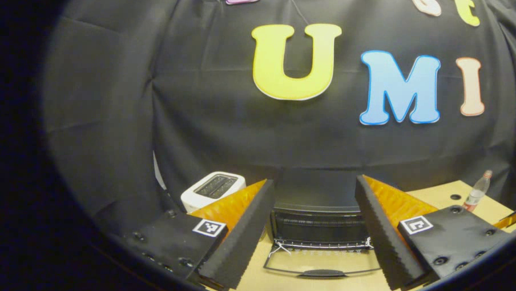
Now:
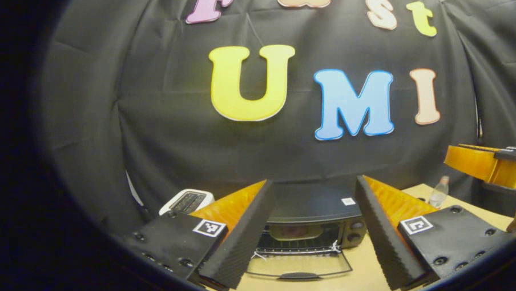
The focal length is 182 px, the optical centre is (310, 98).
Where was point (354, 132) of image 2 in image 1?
[399, 118]
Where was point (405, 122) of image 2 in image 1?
[451, 111]
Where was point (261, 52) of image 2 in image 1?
[307, 30]
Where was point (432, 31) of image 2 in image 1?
[476, 21]
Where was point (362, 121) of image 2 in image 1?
[408, 107]
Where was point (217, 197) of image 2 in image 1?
[244, 183]
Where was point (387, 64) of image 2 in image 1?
[434, 50]
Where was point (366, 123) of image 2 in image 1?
[413, 109]
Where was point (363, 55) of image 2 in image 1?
[409, 39]
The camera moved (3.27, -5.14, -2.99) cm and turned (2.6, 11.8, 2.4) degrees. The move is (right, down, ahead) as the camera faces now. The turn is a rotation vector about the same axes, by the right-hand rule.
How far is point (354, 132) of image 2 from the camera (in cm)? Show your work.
Match in image 1: (399, 118)
Lens distortion: too large to triangulate
Depth ≈ 74.6 cm
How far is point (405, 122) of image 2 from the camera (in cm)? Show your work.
Match in image 1: (451, 111)
Lens distortion: too large to triangulate
Depth ≈ 78.3 cm
